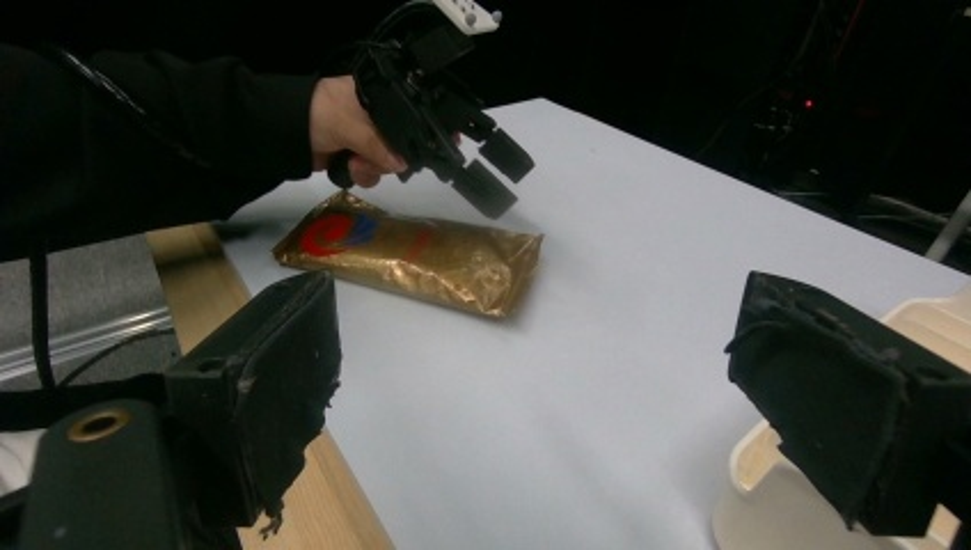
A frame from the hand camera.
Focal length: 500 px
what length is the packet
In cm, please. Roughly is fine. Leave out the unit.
19
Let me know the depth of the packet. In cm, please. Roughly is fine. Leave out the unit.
36
